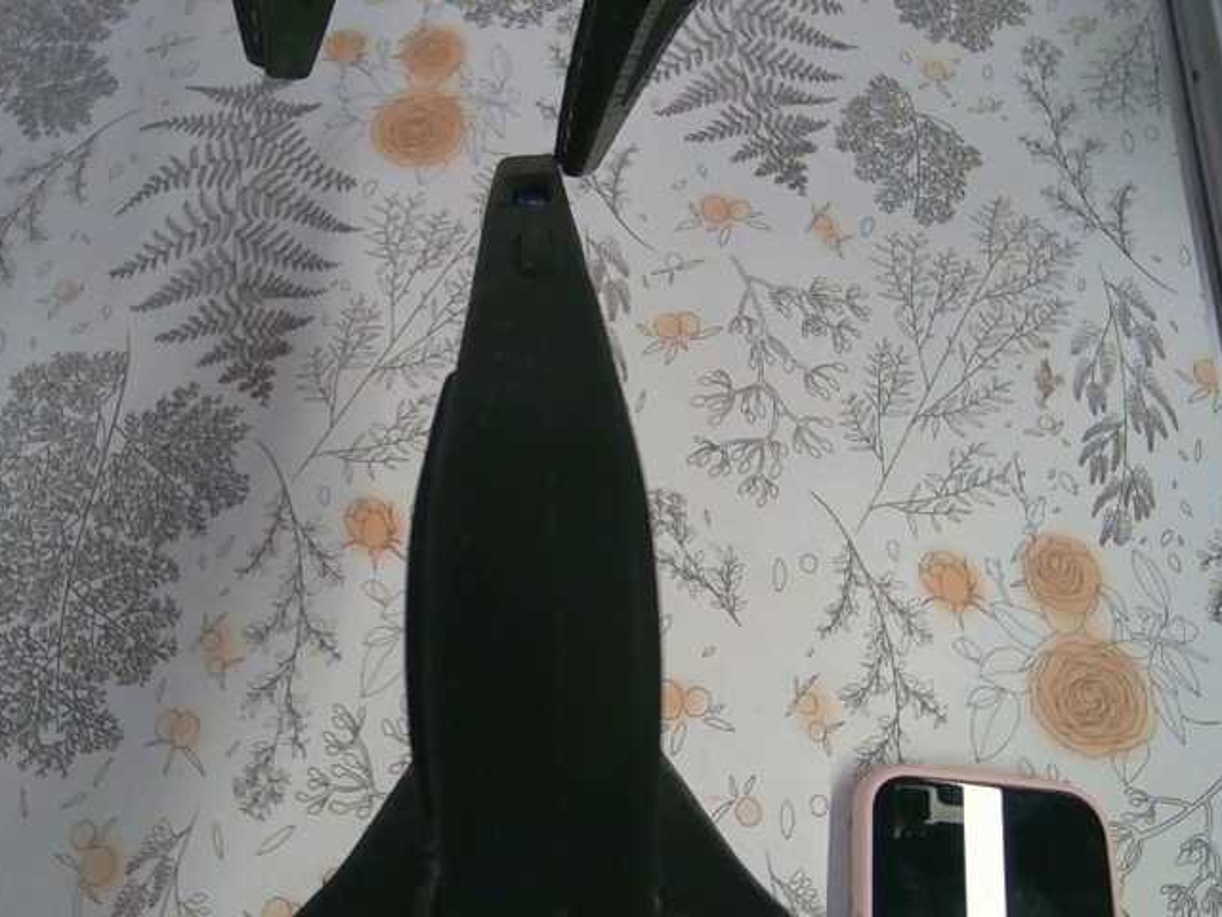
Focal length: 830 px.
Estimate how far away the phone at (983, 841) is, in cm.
25.2
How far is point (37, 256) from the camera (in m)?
0.34
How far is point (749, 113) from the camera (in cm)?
35.1
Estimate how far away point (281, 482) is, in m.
0.30
